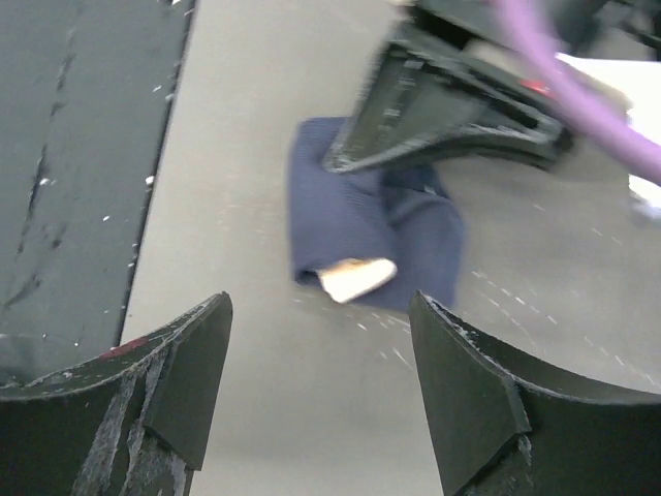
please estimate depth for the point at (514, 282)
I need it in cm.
27.2 cm
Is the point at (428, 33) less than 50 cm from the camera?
Yep
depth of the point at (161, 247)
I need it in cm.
24.1 cm
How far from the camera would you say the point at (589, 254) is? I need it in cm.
28.2 cm
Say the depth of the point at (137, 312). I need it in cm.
23.6 cm
